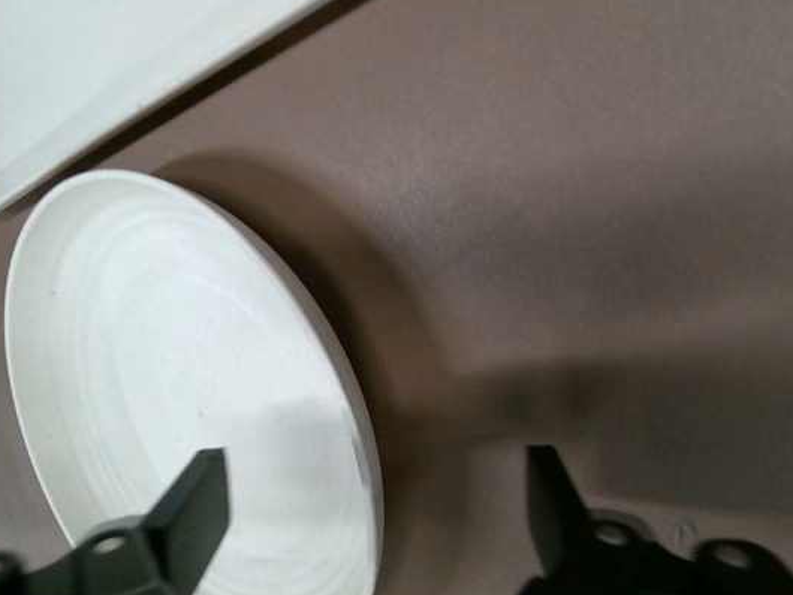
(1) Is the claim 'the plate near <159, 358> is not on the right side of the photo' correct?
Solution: yes
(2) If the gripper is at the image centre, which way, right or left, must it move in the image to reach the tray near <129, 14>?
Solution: left
